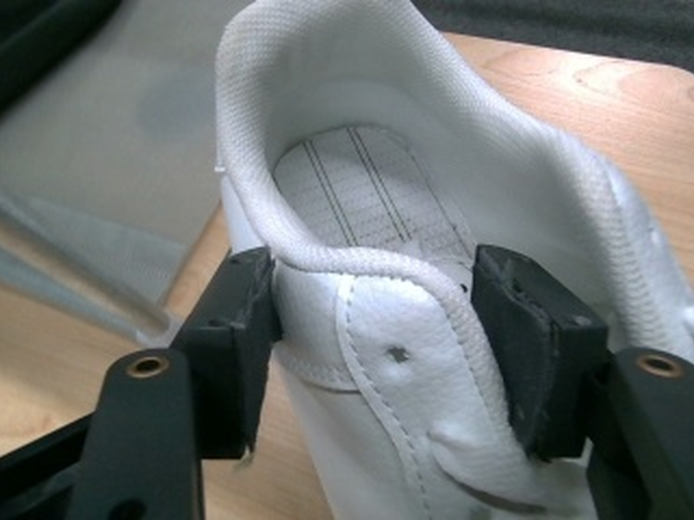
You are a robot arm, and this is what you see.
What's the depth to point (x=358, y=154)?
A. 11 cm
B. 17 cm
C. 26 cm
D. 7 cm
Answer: B
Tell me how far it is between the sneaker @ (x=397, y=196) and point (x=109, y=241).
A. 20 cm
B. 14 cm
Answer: B
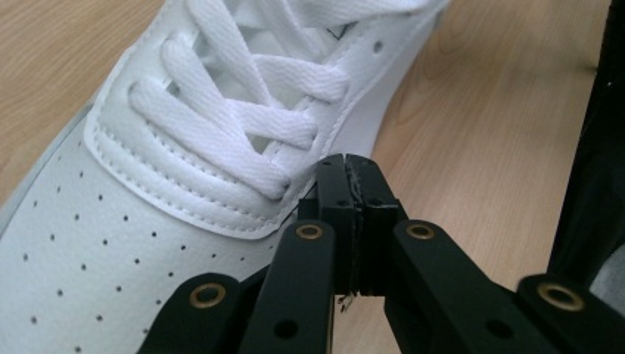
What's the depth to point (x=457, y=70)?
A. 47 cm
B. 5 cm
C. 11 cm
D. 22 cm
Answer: D
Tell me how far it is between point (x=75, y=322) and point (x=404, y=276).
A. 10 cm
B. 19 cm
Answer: A
